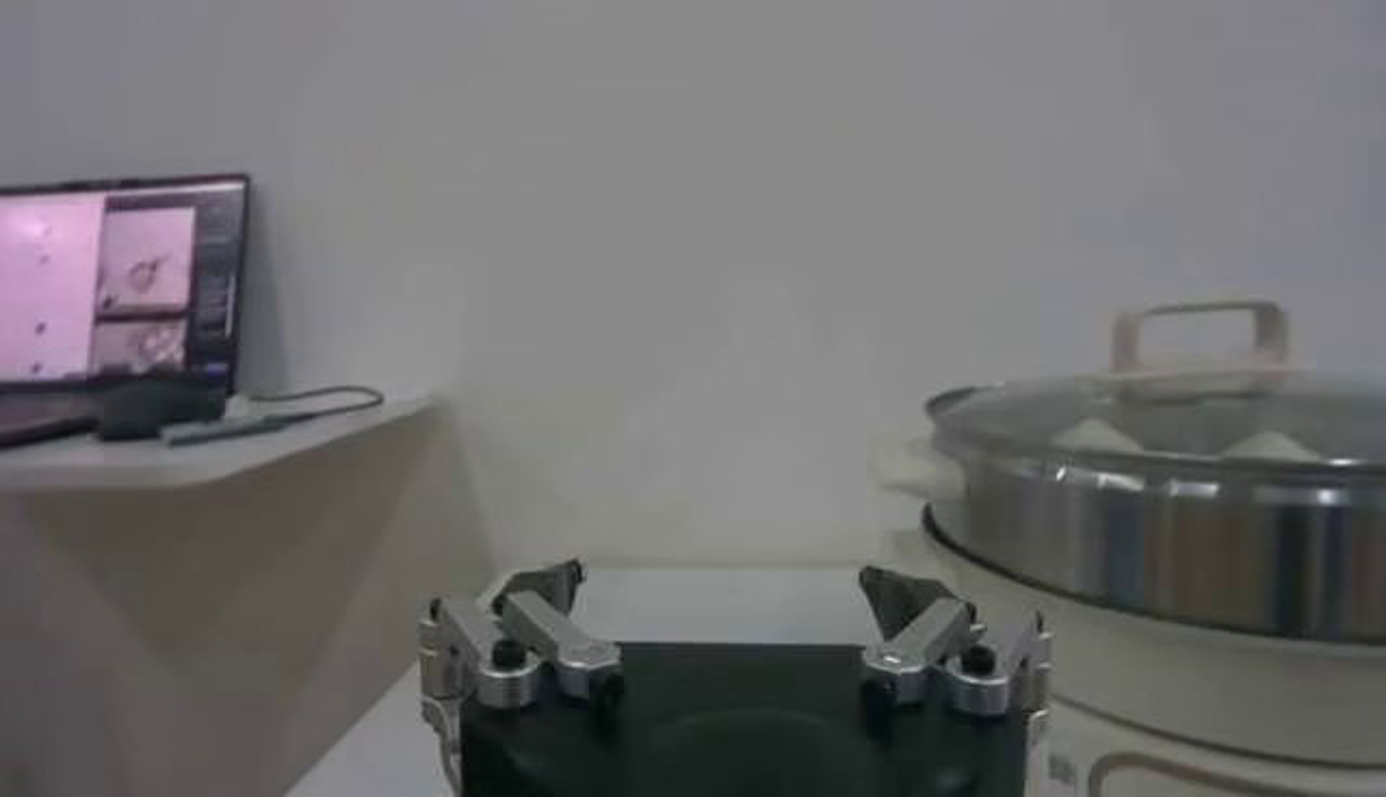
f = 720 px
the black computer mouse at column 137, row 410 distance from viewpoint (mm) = 568
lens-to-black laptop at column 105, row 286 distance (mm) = 813
